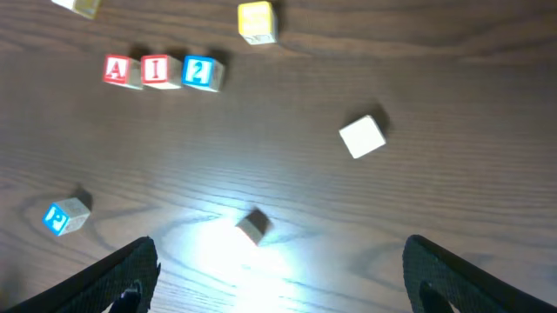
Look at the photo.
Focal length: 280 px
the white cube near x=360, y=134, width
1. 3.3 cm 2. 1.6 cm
1.
